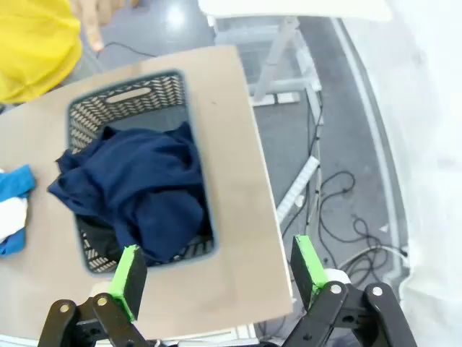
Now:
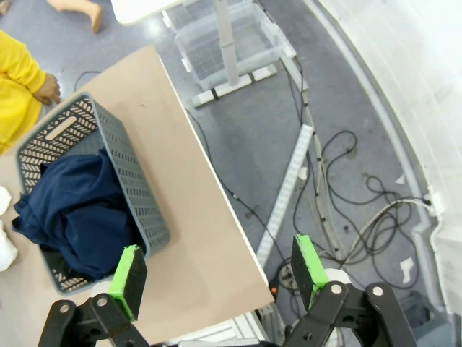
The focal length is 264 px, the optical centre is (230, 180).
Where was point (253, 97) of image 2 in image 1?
[272, 117]
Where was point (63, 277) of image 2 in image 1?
[93, 255]
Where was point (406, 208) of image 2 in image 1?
[383, 254]
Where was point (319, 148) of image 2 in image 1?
[319, 181]
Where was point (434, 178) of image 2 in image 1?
[416, 234]
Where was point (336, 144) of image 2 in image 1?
[335, 181]
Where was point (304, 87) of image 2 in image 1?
[320, 121]
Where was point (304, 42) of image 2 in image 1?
[330, 80]
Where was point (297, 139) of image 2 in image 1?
[302, 168]
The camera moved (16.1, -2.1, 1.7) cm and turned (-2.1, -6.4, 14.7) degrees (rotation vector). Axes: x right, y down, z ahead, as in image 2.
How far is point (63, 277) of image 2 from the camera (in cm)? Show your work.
In image 1: (93, 255)
Lens distortion: too large to triangulate
Estimated depth ≈ 39.1 cm
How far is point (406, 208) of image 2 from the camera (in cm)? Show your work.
In image 1: (383, 254)
Lens distortion: too large to triangulate
Estimated depth ≈ 125.0 cm
